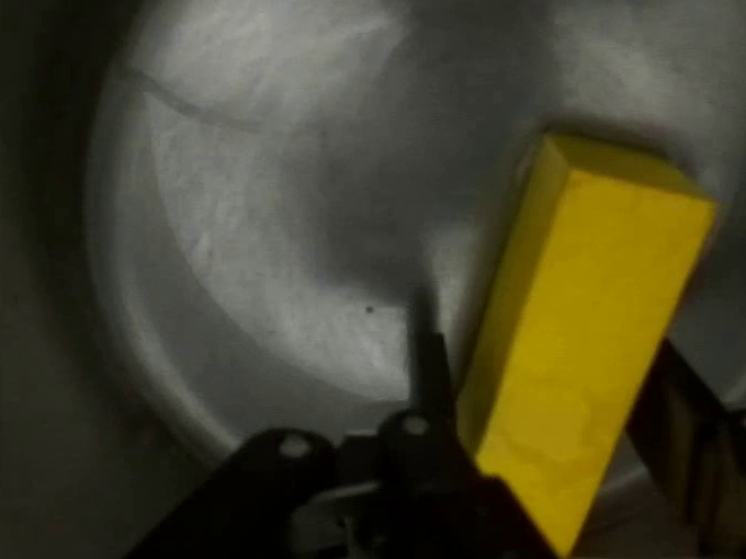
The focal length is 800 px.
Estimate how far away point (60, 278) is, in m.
0.165
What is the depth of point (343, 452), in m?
0.127
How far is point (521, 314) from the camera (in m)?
0.143
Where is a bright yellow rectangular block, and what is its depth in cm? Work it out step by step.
Position in the image: (591, 309)
Edge pixels: (485, 304), (647, 374)
Size in pixels = sqrt((647 - 485)^2 + (374 - 304)^2) = 176 px
Actual size ≈ 3.4 cm
Depth = focal length * actual size / size in pixels = 800 * 3.4 / 176 = 15.5 cm
